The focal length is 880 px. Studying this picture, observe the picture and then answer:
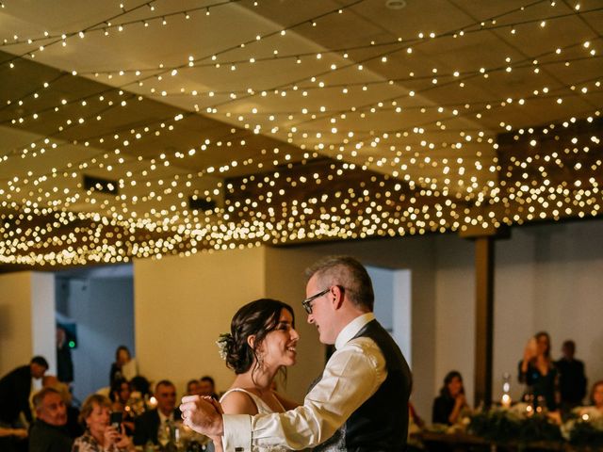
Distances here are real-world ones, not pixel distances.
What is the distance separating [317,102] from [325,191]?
2.74 meters

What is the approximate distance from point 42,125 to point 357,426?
5.59m

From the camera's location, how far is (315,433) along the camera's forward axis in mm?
1937

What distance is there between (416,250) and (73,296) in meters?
7.13

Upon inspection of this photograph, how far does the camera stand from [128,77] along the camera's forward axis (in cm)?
568

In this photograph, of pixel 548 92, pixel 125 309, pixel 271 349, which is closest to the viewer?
pixel 271 349

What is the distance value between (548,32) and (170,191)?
17.3ft

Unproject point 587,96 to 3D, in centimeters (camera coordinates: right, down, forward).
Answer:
(214, -97, 659)

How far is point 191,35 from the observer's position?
4.92 metres

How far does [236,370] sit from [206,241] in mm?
7608

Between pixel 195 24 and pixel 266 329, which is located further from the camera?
pixel 195 24

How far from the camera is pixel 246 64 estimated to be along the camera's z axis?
17.8 ft

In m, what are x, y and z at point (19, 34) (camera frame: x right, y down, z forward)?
(-1.56, -1.06, 4.86)

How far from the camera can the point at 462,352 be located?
37.7 feet

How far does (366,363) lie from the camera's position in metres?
2.09

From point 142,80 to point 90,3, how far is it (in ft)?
4.06

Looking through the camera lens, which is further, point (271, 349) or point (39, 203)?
point (39, 203)

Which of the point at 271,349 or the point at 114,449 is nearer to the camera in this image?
the point at 271,349

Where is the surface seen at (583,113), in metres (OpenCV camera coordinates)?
(2.26, -0.90, 7.06)

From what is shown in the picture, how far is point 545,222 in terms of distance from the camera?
814cm

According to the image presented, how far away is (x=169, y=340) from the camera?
34.6 feet

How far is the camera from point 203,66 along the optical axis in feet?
17.9

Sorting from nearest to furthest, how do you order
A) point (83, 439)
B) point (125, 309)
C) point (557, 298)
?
point (83, 439) < point (557, 298) < point (125, 309)
